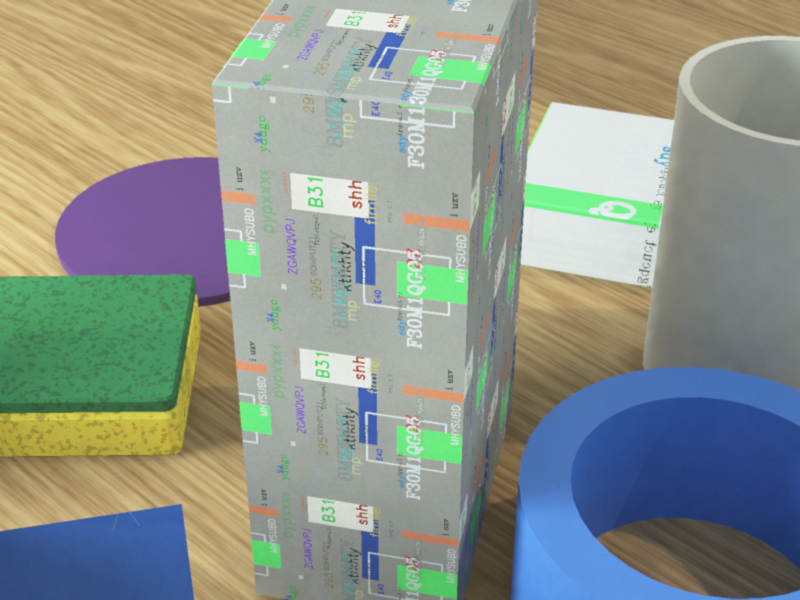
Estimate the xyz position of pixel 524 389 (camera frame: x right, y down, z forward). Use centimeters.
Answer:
(4.2, 3.1, 47.9)

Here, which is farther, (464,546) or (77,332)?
(77,332)

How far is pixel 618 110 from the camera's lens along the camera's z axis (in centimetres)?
217.1

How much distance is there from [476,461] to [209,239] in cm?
19.7

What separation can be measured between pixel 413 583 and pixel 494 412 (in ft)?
0.196

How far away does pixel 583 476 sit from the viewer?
0.397m

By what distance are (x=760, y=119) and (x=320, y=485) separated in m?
0.202

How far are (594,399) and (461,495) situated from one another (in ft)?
0.189

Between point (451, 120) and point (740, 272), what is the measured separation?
0.159 metres

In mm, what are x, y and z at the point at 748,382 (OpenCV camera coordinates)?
(101, 24, 407)

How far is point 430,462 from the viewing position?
359 millimetres

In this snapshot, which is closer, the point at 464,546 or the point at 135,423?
the point at 464,546

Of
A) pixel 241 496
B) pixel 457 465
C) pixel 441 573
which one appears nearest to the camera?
pixel 457 465

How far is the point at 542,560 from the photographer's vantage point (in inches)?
14.02

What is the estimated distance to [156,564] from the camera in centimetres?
34.6

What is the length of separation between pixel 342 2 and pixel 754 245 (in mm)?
153

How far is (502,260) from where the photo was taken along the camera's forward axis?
0.386 metres

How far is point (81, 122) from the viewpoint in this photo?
63.1cm

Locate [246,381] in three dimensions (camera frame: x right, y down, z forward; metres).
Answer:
(-0.039, 0.021, 0.357)

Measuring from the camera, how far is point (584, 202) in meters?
0.521

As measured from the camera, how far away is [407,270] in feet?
1.067

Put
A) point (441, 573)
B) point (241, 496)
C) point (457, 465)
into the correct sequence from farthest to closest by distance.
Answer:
1. point (241, 496)
2. point (441, 573)
3. point (457, 465)

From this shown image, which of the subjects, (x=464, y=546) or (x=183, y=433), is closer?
(x=464, y=546)
